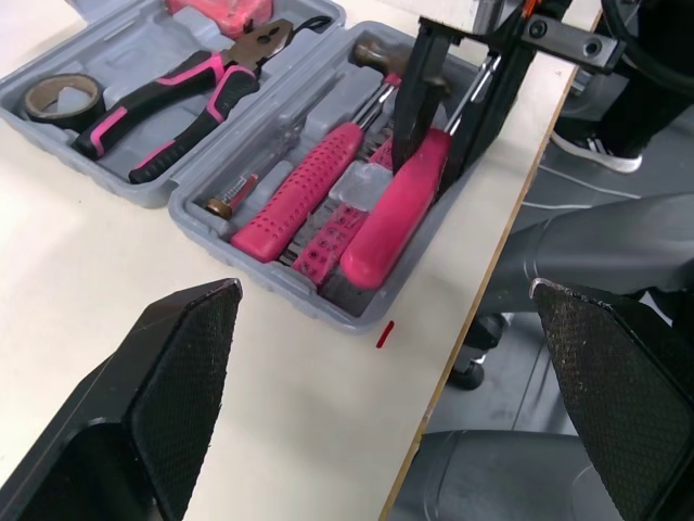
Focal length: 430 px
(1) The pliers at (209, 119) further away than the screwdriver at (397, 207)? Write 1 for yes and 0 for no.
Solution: 1
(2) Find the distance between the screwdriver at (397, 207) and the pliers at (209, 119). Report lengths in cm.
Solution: As the crow flies, the screwdriver at (397, 207) to the pliers at (209, 119) is 12.8 centimetres.
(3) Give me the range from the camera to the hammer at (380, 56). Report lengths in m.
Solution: The range from the camera to the hammer at (380, 56) is 0.287 metres.
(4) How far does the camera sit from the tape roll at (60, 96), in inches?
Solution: Along the camera's viewing axis, the tape roll at (60, 96) is 9.9 inches out.
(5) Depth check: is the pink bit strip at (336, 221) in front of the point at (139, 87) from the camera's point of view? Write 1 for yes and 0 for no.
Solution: 1
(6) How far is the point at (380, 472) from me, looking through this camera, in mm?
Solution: The point at (380, 472) appears at a camera distance of 187 millimetres.
